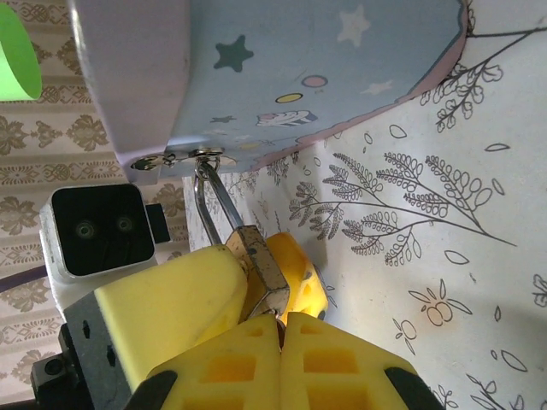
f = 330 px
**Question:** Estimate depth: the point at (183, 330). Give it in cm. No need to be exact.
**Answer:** Its depth is about 8 cm.

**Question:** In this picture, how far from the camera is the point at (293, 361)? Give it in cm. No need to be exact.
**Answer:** The camera is 7 cm from the point at (293, 361).

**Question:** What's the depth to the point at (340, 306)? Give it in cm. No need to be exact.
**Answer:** Roughly 13 cm.

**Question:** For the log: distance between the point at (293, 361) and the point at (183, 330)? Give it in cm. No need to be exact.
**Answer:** That's roughly 3 cm.

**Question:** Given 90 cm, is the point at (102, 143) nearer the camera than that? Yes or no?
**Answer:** Yes

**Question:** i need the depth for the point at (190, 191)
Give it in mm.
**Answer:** The point at (190, 191) sits about 532 mm away.

